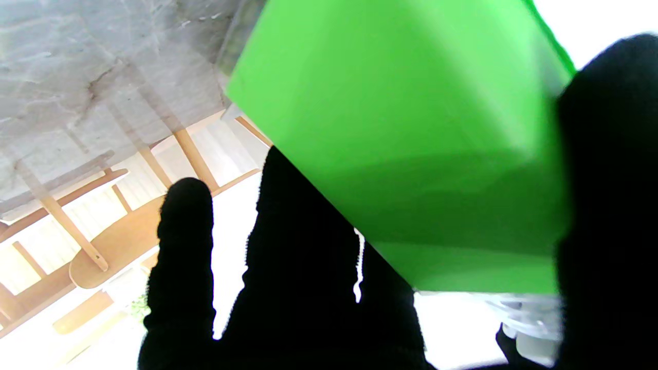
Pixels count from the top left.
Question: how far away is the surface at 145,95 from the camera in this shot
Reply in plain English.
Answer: About 9.3 inches from the camera.

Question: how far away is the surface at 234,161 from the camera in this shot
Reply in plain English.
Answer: About 17.3 inches from the camera.

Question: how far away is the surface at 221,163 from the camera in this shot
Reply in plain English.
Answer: About 17.1 inches from the camera.

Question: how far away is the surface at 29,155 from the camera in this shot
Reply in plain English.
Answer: About 8.4 inches from the camera.

